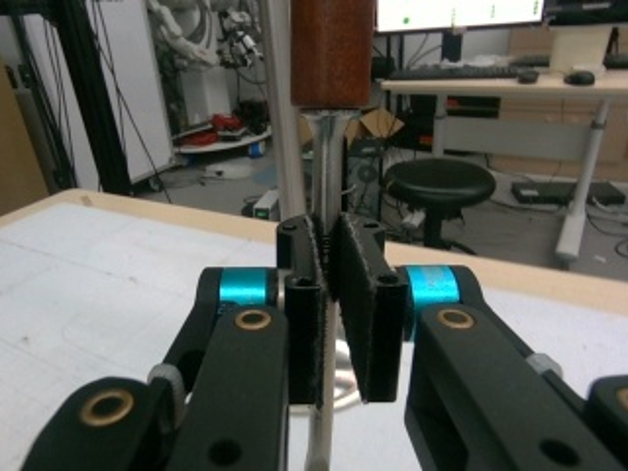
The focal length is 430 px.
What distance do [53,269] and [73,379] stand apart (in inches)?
8.50

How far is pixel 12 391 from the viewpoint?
32.5 cm

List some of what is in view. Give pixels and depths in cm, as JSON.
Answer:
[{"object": "rack pole", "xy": [287, 138], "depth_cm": 24.4}]

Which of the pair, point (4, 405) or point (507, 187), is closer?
point (4, 405)

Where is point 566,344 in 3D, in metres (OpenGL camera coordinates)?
(0.197, -0.086, -0.349)

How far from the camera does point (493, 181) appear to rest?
1.231m

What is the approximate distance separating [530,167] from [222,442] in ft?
8.640

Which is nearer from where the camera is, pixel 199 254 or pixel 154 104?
pixel 199 254

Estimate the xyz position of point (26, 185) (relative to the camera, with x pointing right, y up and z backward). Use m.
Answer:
(-1.365, 0.238, -1.918)

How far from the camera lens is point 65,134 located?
140.8 centimetres

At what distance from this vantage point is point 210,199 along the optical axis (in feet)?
8.204

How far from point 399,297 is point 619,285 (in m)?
0.468

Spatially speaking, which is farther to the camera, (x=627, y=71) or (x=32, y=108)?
(x=32, y=108)

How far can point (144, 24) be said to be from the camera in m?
2.555

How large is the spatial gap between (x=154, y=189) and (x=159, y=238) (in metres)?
2.332

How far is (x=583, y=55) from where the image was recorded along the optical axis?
1397 millimetres

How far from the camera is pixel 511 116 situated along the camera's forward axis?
2.134 m

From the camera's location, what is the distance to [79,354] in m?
0.361
